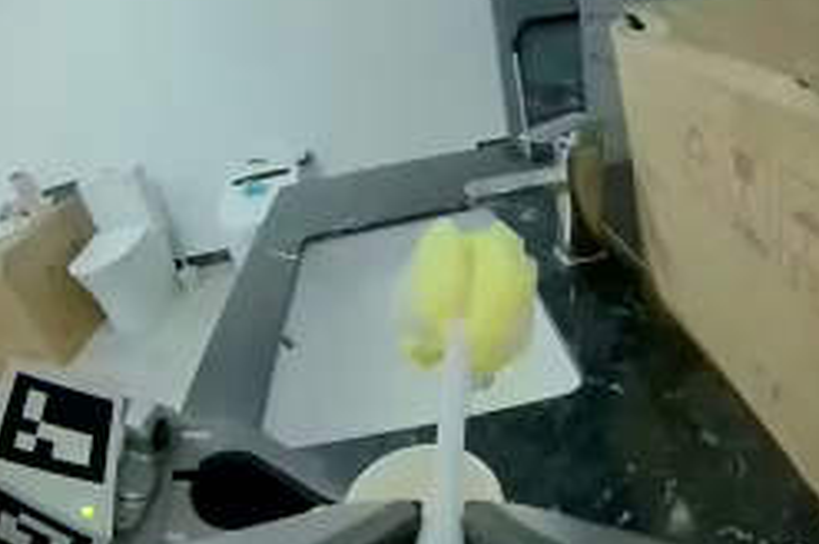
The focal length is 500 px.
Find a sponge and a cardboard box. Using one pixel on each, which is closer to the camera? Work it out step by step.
Sponge: at (462, 273), depth ≈ 18.3 cm
Cardboard box: at (14, 303), depth ≈ 185.0 cm
Comparison: 18.3 < 185.0
Answer: sponge
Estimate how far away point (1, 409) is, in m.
0.175
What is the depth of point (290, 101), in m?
2.430
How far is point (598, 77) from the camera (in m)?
1.115
